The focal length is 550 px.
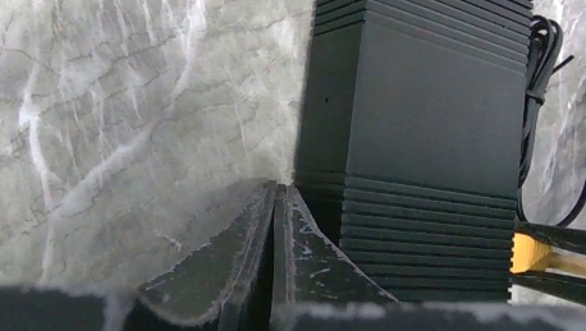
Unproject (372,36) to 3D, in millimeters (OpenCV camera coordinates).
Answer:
(20, -33, 138)

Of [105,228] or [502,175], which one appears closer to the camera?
[105,228]

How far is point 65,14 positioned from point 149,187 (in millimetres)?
46

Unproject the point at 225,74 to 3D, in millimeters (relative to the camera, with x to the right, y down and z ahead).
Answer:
(-18, -25, 148)

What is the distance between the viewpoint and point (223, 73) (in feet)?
0.486

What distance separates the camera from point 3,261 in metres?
0.123

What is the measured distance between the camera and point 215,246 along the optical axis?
100 mm

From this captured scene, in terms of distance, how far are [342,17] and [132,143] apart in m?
0.063

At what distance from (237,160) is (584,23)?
16.9cm

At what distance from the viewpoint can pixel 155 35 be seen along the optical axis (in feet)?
0.455

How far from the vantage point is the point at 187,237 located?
14.4 centimetres

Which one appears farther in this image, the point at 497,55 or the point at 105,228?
the point at 497,55

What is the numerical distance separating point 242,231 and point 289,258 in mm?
16

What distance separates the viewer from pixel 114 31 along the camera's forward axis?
0.134 metres

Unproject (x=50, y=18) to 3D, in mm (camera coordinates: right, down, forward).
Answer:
(-56, -34, 127)

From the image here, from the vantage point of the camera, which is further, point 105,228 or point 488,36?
point 488,36

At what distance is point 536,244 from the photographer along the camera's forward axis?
18.6 centimetres

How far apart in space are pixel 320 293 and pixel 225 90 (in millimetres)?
82

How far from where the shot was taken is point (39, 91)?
12.6 cm

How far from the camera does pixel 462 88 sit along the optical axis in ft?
0.497

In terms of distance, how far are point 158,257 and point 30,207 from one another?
0.106 feet
